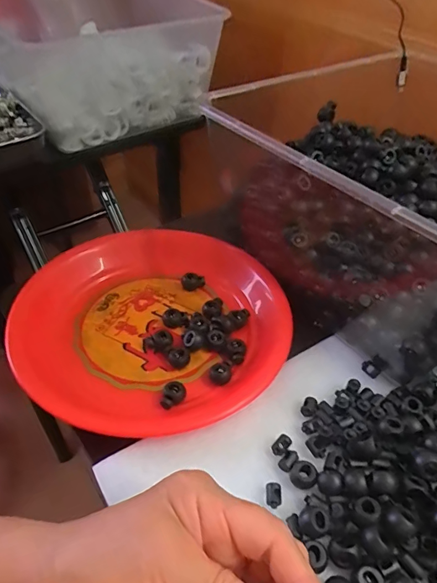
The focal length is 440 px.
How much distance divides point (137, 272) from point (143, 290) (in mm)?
35

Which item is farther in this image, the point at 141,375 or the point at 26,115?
the point at 26,115

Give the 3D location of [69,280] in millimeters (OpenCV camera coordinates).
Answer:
(-140, -9, 411)

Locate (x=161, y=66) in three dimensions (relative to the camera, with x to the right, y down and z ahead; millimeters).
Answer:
(-83, -322, 661)

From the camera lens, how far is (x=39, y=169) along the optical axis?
62.5 centimetres

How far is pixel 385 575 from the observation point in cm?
23.6

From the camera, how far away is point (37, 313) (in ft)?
1.197

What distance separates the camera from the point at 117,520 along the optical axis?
199 millimetres

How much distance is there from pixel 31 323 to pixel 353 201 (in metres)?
0.285

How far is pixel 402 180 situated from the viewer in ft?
1.266

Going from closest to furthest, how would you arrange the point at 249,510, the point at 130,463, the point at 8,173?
1. the point at 249,510
2. the point at 130,463
3. the point at 8,173

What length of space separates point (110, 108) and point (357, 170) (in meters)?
0.387

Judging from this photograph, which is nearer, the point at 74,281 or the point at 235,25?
the point at 74,281

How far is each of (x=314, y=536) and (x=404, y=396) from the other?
128mm

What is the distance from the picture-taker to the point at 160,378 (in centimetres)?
34.5

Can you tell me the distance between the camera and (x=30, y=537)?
21.0cm

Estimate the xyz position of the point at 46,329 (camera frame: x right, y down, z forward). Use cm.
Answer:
(-14.3, 3.2, 35.9)

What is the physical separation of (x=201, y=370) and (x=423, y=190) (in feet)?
0.779

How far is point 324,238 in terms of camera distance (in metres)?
0.370

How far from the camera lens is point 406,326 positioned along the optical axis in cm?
33.7

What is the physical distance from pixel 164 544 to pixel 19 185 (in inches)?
22.47

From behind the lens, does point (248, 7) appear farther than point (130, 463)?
Yes

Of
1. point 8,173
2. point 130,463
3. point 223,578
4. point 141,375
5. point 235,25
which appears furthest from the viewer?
point 235,25
